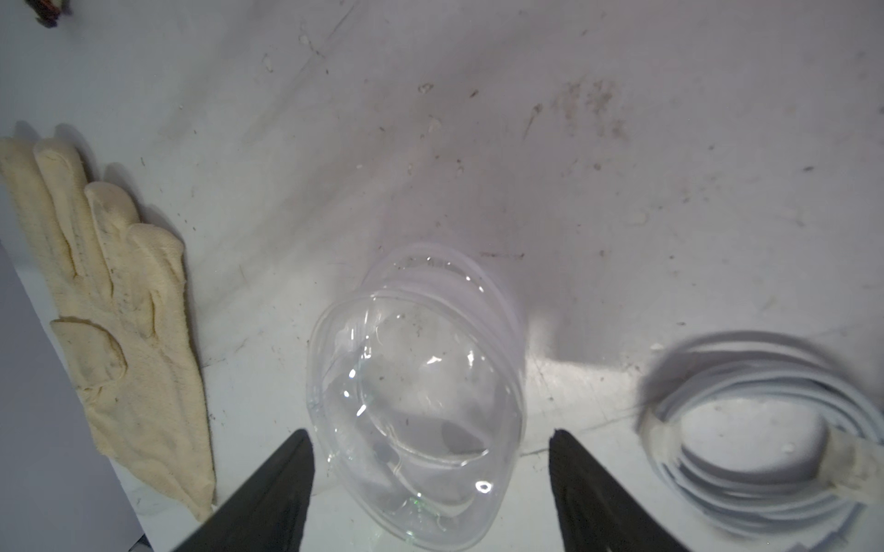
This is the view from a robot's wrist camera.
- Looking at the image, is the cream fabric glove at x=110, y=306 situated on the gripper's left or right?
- left
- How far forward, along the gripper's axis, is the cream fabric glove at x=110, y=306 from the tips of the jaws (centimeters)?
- roughly 10.4 centimetres
